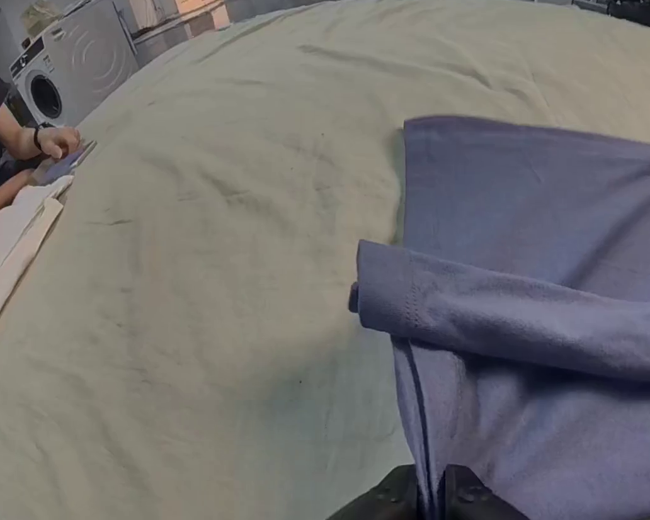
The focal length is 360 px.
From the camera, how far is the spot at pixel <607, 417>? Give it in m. About 0.122 m.
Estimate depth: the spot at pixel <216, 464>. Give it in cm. It's 16.5 cm away.
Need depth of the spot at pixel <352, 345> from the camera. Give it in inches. About 7.2 in.
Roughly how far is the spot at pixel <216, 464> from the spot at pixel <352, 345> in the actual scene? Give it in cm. approx 9.8 cm
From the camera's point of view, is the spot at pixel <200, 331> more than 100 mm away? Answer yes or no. yes
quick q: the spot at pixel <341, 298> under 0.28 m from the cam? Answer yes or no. yes
